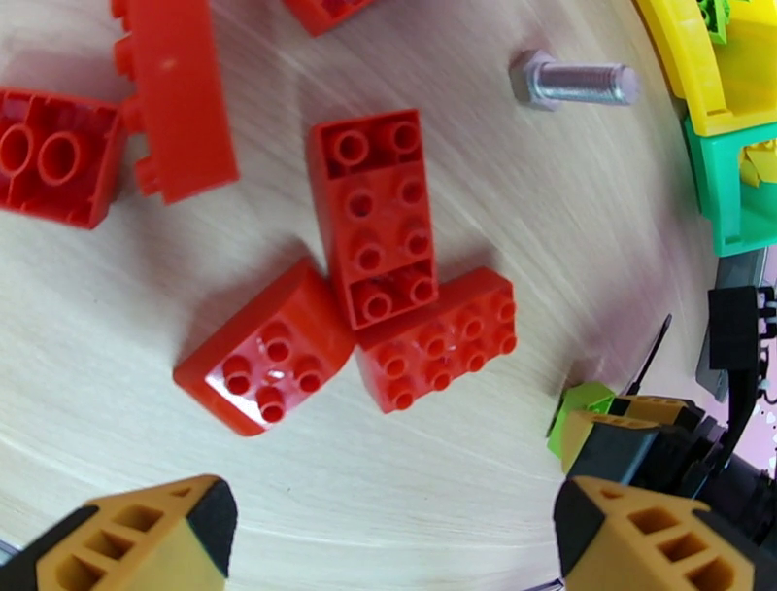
If I exchange the positions of the red lego at column 165, row 53 and the bolt at column 543, row 83, which way does the bolt at column 543, row 83 travel in this photo, left or right?
Answer:
Left.
Would a person facing the camera see the red lego at column 165, row 53 to the right of the bolt at column 543, row 83?
Answer:
Yes.
